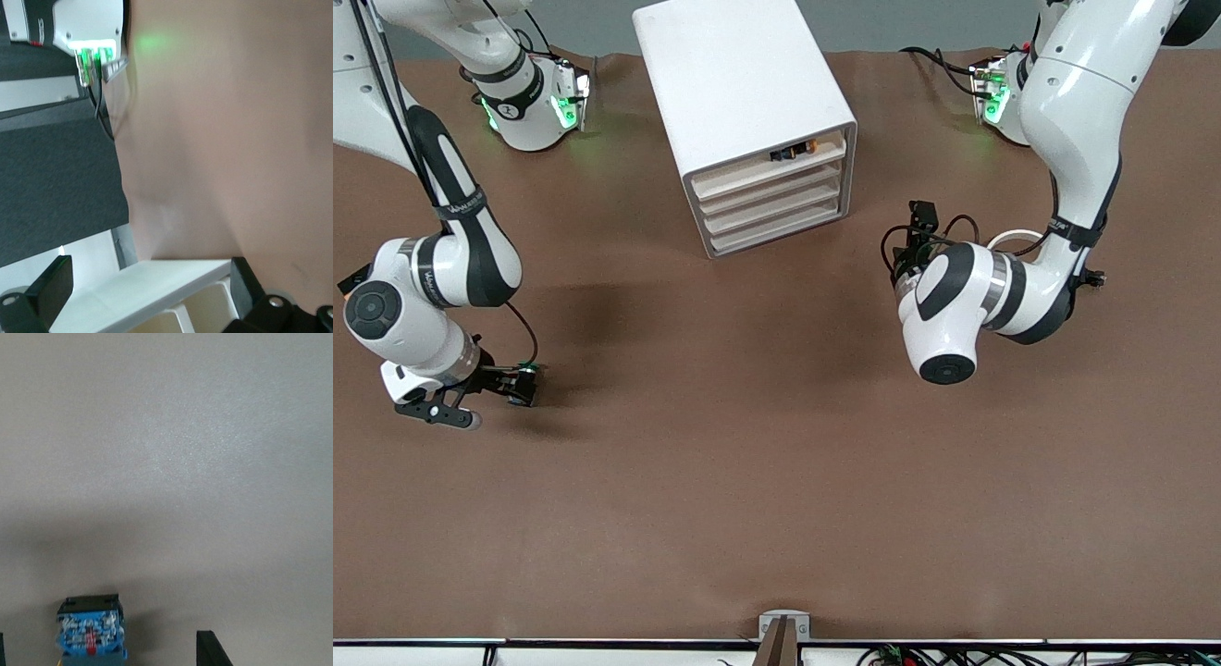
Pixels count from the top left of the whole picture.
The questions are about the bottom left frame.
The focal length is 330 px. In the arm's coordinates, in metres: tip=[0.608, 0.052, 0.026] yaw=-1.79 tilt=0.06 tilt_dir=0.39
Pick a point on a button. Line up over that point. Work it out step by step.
Button: pixel (92, 652)
Where the gripper would land: (101, 631)
Offset right in the image: about -0.005 m
Offset up in the image: about -0.011 m
Image right, in the arm's axes = (cos(yaw), sin(yaw)) = (cos(-1.79), sin(-1.79)) = (-0.217, -0.976)
Image up, in the arm's axes = (-sin(yaw), cos(yaw)) = (0.976, -0.217)
Move = offset right * image right + offset up * image up = -0.005 * (-0.217, -0.976) + (-0.011) * (0.976, -0.217) = (-0.010, 0.007) m
Target = tip + move = (0.608, 0.052) + (-0.010, 0.007) = (0.598, 0.059) m
Length of the move = sqrt((-0.010)^2 + 0.007^2) = 0.012 m
Lined up before moving (within 0.02 m)? 0.012 < 0.02, so yes
